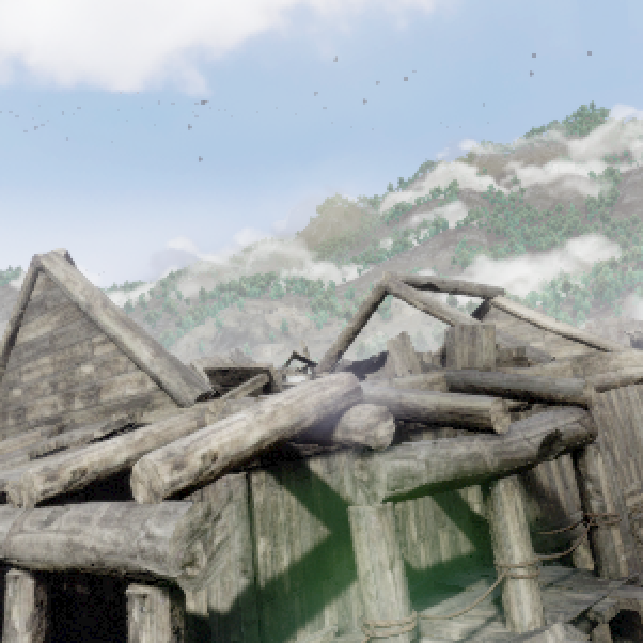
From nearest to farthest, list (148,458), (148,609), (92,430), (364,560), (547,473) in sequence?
(148,609), (148,458), (364,560), (92,430), (547,473)

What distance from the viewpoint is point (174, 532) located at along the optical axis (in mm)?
4885

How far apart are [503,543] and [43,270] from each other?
866 centimetres

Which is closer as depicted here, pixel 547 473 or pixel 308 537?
pixel 308 537

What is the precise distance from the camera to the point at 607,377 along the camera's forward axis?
15609 millimetres

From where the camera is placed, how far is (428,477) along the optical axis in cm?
710

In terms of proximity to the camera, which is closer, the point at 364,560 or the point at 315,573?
the point at 364,560

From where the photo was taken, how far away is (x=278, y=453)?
8637mm

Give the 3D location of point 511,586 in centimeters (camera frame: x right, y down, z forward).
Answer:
(218, 302, 790)

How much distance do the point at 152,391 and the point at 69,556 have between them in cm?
379

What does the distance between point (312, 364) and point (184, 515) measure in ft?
23.5

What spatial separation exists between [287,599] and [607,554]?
176 inches

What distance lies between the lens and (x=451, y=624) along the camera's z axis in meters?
8.31

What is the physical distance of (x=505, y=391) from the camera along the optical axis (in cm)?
1060

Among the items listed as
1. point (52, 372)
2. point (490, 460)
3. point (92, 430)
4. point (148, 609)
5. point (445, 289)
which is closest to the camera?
point (148, 609)

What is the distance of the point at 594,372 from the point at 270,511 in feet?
32.0

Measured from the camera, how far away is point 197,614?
8.25 meters

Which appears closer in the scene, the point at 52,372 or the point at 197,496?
the point at 197,496

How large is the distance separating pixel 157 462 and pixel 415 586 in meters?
5.70

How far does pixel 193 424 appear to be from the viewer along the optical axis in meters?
8.42

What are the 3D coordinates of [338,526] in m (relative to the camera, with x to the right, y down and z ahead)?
(0.24, 2.69, 9.12)

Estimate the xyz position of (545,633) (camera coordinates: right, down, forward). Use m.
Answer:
(2.09, 2.90, 6.45)

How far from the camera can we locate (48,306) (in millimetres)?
11911
